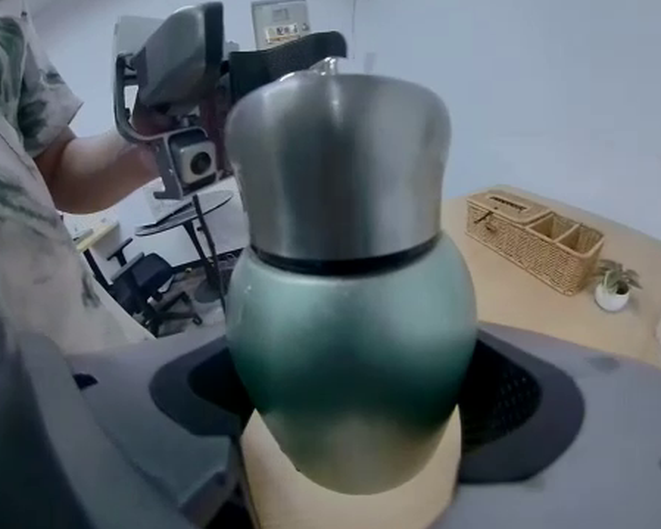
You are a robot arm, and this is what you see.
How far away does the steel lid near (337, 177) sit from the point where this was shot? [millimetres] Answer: Around 60 millimetres
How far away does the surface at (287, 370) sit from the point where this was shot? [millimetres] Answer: Around 79 millimetres
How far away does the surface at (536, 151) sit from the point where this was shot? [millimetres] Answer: Around 571 millimetres
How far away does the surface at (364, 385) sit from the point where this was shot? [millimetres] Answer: Around 76 millimetres
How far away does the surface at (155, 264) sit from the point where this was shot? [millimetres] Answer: Around 1407 millimetres
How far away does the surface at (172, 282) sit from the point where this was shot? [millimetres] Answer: Around 2157 millimetres
